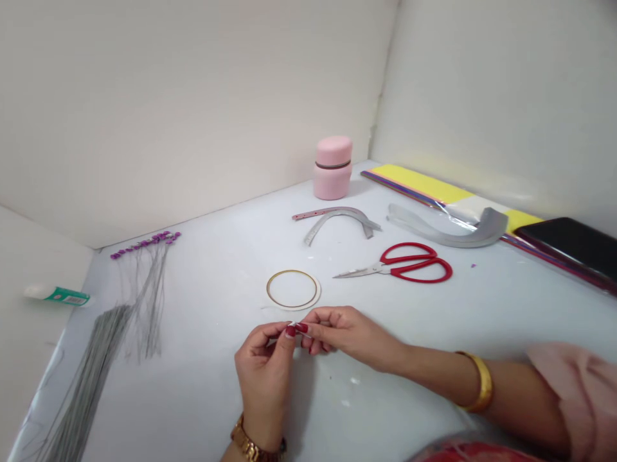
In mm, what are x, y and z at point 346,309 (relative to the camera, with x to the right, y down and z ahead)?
(42, 127, 263)

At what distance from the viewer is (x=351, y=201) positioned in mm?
494

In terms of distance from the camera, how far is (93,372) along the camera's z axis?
22.3 cm

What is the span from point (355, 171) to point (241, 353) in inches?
22.89

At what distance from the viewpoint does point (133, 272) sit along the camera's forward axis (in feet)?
1.13

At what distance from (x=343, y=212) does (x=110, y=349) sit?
21.05 inches

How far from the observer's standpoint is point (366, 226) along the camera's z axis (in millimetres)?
434

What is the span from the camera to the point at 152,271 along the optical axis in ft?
1.15

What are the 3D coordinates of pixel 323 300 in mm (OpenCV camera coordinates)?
(19, 143, 326)

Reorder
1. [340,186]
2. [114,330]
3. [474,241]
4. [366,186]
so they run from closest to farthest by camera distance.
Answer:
[114,330], [474,241], [340,186], [366,186]

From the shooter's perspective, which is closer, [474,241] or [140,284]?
[140,284]

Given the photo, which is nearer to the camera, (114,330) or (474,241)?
(114,330)

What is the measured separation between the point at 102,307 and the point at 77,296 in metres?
0.05

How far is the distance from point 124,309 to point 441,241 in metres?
0.58

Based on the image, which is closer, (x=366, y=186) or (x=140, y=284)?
(x=140, y=284)

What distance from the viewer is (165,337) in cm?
26.6

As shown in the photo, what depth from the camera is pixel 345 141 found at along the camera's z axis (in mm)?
399

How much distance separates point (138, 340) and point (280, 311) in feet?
0.77

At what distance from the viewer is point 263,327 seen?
237mm

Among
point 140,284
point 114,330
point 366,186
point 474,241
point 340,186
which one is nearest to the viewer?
point 114,330

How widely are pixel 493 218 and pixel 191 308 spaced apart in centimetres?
54.9

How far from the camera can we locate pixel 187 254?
38.2 centimetres

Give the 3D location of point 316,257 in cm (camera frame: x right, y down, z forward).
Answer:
(1.0, 6.5, 39.0)
